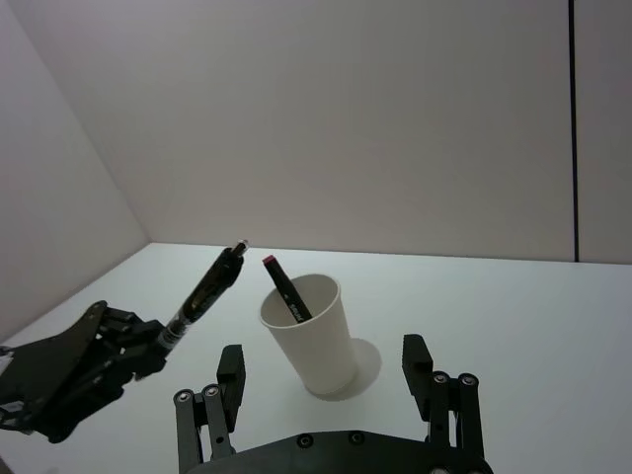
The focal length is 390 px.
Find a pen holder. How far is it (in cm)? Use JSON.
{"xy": [314, 345], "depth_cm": 37.6}
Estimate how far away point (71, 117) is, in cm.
87.4
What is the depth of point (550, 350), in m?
0.390
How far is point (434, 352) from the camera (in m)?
0.435
